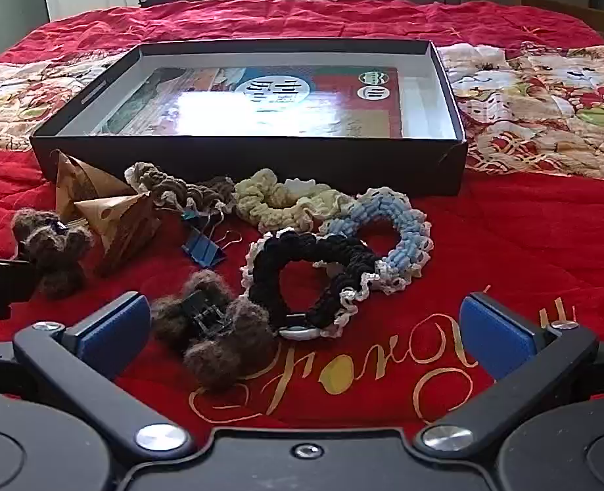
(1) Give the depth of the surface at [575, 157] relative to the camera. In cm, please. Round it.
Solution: 35 centimetres or so.
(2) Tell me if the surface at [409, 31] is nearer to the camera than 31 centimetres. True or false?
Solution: False.
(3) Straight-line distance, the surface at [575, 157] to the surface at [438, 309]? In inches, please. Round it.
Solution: I'd say 8 inches.
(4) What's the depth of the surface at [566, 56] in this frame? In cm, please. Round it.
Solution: Close to 51 centimetres.
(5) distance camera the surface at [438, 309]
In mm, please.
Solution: 245 millimetres from the camera.
